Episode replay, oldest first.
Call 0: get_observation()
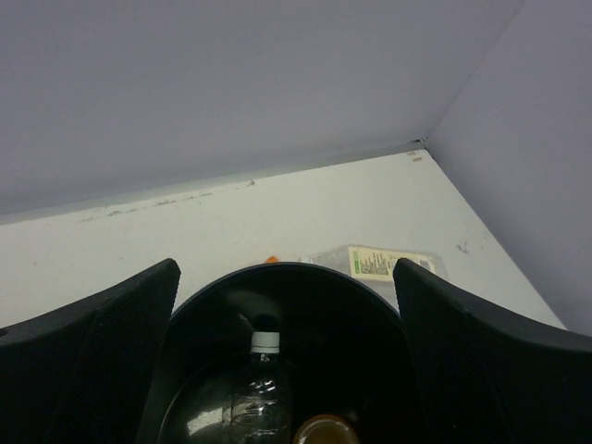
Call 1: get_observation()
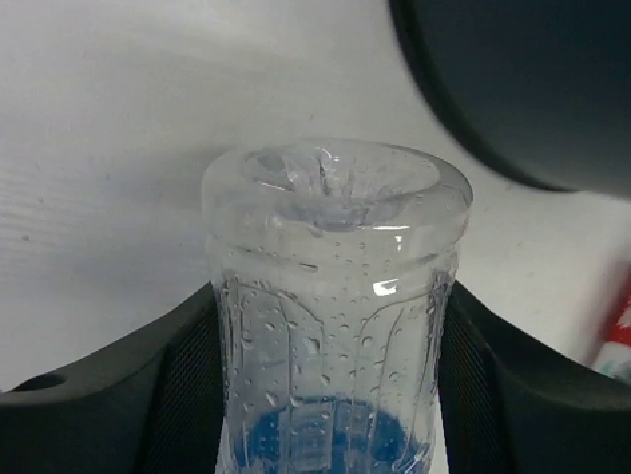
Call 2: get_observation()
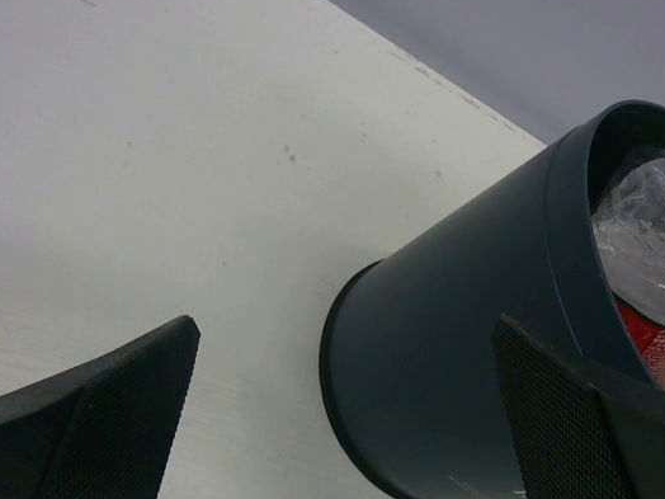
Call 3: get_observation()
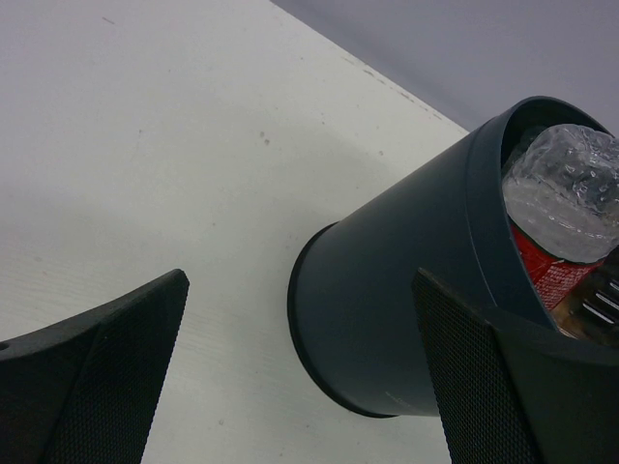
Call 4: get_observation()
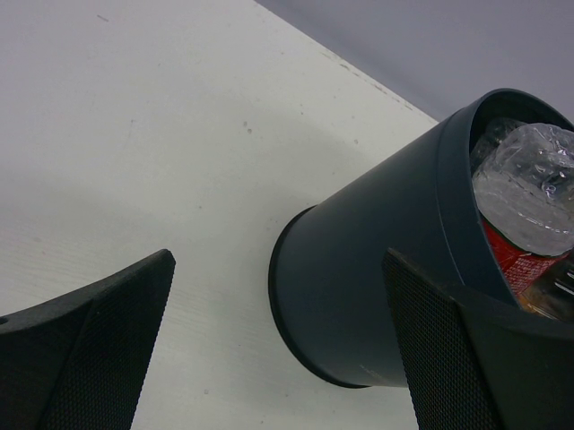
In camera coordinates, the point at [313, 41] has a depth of 58.4 cm.
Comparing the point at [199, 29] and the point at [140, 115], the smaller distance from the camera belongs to the point at [140, 115].
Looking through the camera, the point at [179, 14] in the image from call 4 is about 47.2 cm away.
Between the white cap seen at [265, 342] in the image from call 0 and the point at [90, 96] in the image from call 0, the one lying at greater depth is the point at [90, 96] in the image from call 0.
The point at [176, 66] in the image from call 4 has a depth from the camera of 44.1 cm.
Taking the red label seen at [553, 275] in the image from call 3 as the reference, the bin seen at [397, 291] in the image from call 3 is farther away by 5.8 cm.
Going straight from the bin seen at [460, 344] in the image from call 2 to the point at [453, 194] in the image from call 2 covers 32.6 cm.
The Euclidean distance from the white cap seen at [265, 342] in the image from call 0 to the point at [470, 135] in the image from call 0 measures 67.1 cm.
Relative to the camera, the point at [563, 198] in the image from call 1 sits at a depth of 29.1 cm.
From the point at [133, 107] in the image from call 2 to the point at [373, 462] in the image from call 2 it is 34.9 cm.
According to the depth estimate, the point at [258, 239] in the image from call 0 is 59.8 cm from the camera.
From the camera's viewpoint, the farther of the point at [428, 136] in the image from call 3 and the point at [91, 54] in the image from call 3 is the point at [428, 136] in the image from call 3.
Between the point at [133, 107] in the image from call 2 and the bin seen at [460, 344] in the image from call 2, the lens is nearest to the bin seen at [460, 344] in the image from call 2.
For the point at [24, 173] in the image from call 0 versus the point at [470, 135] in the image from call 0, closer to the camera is the point at [24, 173] in the image from call 0.
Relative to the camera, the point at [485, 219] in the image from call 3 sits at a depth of 20.2 cm.
